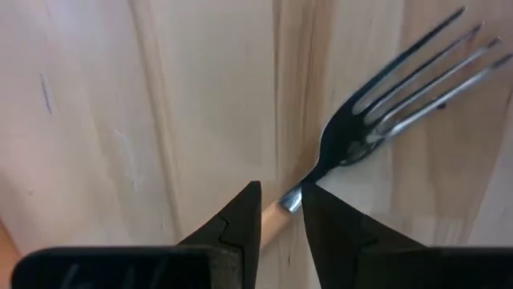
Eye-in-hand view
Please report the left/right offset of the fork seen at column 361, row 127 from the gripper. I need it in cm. right by 3.2
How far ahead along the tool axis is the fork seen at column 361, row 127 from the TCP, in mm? 6
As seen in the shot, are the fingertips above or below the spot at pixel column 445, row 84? below
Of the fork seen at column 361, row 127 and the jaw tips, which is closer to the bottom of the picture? the jaw tips
